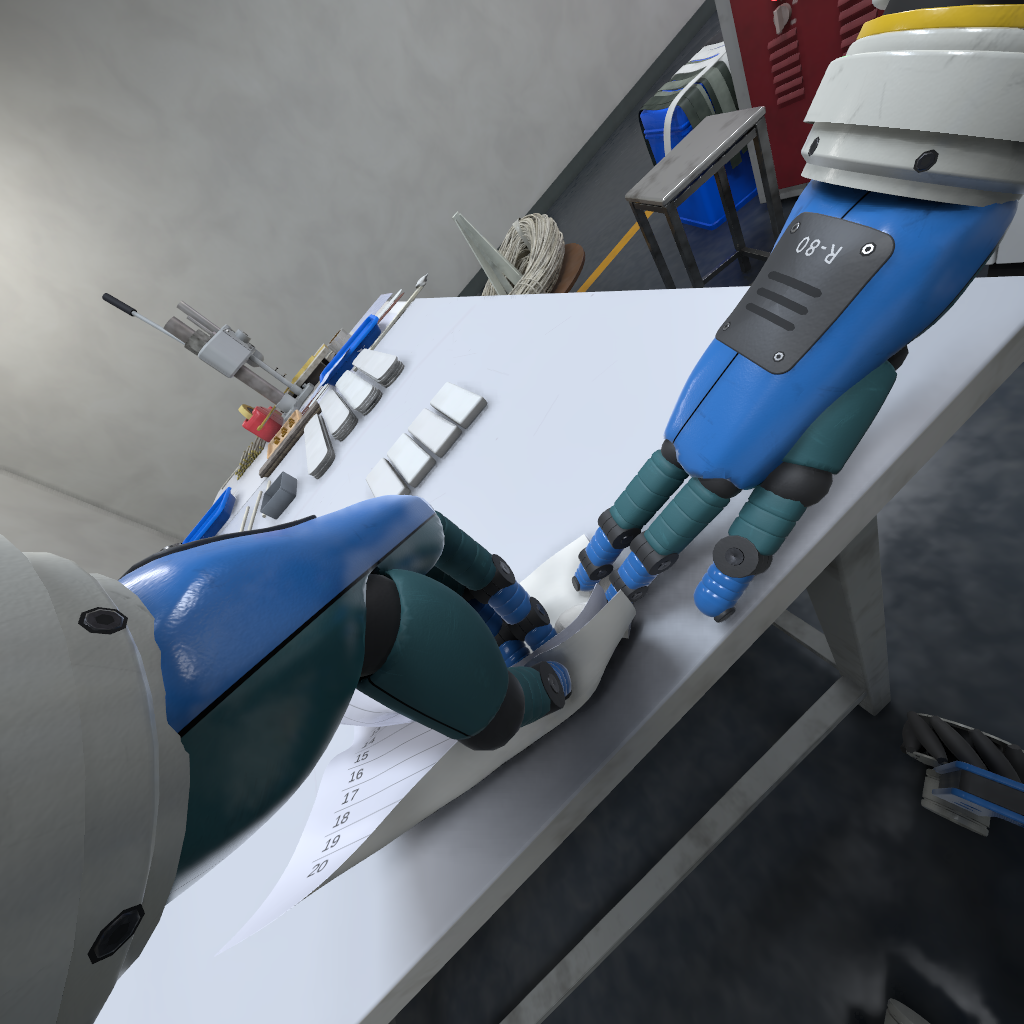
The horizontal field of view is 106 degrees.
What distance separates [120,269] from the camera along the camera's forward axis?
2600 millimetres

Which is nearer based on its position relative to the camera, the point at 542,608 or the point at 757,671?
the point at 542,608

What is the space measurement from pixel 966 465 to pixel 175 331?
6.908 feet

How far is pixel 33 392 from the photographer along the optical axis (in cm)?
267.9

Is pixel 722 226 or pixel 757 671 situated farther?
pixel 722 226

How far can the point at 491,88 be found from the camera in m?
3.011

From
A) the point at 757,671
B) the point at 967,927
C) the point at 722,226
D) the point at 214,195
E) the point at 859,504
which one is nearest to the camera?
the point at 859,504

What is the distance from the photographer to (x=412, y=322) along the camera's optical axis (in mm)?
979

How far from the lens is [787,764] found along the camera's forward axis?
1.802 feet

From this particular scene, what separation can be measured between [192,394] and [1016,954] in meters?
4.365

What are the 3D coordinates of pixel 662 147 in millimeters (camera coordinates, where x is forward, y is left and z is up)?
(1649, -652, 1579)

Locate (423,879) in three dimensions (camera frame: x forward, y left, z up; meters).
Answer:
(0.202, 0.047, -0.195)

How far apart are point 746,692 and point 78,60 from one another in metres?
4.420

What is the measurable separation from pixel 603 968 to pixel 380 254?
4079 millimetres

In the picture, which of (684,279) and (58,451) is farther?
(58,451)

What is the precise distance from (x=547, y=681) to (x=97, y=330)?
410.4cm

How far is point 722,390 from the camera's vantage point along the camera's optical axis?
13.8cm

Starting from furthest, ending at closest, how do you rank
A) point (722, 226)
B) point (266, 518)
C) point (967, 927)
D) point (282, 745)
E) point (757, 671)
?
point (722, 226)
point (266, 518)
point (757, 671)
point (967, 927)
point (282, 745)

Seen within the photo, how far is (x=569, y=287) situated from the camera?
1.505m

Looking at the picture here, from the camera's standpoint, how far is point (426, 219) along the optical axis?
3.203 m

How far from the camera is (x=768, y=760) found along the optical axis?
1.851ft

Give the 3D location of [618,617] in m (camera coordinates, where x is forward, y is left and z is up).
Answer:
(0.160, -0.045, -0.044)

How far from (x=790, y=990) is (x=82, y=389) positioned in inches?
176.11
